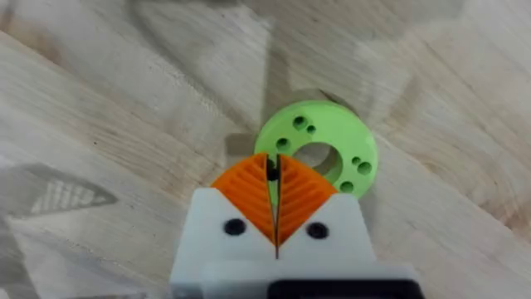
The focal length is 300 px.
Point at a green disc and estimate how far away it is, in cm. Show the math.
Position in the image: (312, 121)
Edges: (272, 117), (377, 165)
Span in pixels = sqrt((377 - 272)^2 + (165 - 117)^2) = 115 px
Actual span ≈ 8.1 cm
Depth = focal length * actual span / span in pixels = 300 * 8.1 / 115 = 21.1 cm
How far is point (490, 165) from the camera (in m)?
0.237
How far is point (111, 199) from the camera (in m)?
0.246
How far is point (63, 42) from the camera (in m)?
0.201
